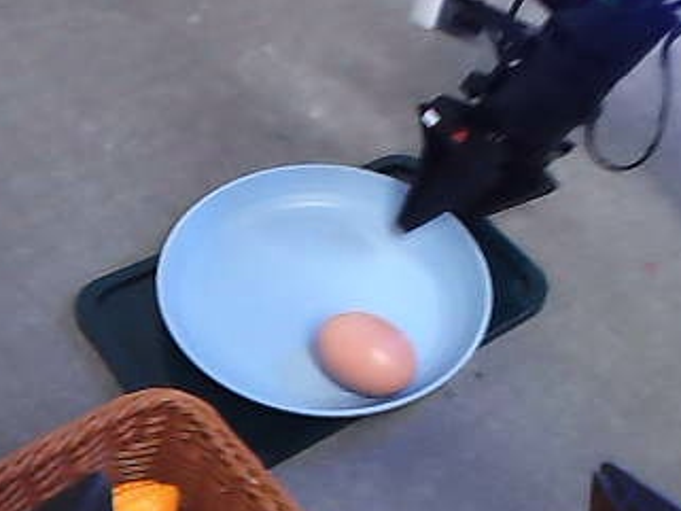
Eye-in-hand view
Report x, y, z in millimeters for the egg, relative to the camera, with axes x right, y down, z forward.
-1, 53, 552
